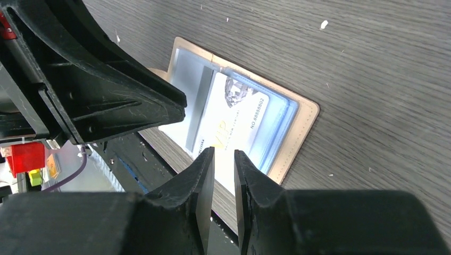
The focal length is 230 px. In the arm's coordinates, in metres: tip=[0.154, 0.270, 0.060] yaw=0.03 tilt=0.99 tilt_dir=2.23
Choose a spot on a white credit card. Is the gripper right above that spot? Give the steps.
White credit card: pixel (237, 103)
Spot straight below the gripper: (257, 145)
Offset right in the picture ≈ -0.020 m
Offset up in the picture ≈ 0.033 m
Picture right, in the arm's axes = (cos(yaw), sin(yaw)) = (cos(0.03), sin(0.03)) = (1.000, 0.030)
Picture up, in the arm's axes = (-sin(yaw), cos(yaw)) = (-0.030, 1.000)
Move = offset right × picture right + offset up × picture up = -0.020 × (1.000, 0.030) + 0.033 × (-0.030, 1.000) = (-0.021, 0.032) m
New position = tip + move = (0.154, 0.270) + (-0.021, 0.032) = (0.133, 0.302) m
Length of the move = √((-0.021)² + 0.032²) = 0.038 m
Lined up (within 0.02 m)? 0.038 ≥ 0.02, so no
